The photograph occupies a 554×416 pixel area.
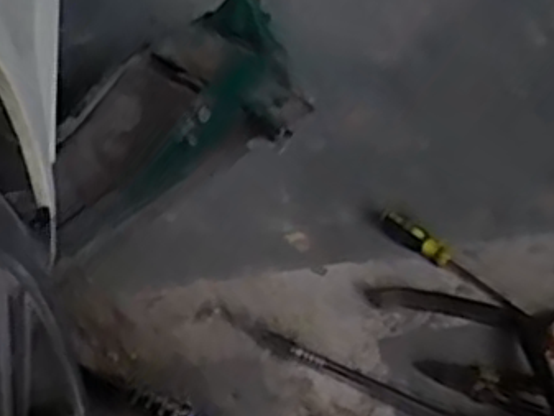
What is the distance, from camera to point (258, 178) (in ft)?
5.160

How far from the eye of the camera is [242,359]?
1.232m

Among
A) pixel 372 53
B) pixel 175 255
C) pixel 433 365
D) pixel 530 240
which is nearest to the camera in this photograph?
pixel 433 365

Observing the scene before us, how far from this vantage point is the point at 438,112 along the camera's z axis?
1.789 m

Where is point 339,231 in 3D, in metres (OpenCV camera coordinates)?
(0.093, 0.034, 1.406)

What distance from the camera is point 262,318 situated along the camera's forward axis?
4.188 feet

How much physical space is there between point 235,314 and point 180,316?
7.9 cm

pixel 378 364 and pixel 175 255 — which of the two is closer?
pixel 378 364

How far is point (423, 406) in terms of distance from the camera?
3.657ft

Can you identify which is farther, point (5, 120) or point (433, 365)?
point (433, 365)

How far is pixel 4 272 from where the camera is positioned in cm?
73.1

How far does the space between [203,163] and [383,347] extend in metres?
0.501

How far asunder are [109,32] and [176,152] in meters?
0.479

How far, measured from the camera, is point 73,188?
1.442 m

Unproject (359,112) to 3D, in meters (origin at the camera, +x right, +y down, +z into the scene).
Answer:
(0.148, -0.171, 1.710)

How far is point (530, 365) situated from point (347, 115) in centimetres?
69.5

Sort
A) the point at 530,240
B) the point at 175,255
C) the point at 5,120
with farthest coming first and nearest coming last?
the point at 175,255, the point at 530,240, the point at 5,120

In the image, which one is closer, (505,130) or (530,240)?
(530,240)

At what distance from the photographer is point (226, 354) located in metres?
1.245

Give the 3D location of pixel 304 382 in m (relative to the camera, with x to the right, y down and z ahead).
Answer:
(0.035, 0.218, 1.188)

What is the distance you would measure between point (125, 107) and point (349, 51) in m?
0.507

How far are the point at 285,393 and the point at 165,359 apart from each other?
18.3cm

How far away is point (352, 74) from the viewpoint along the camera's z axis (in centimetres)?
173.8
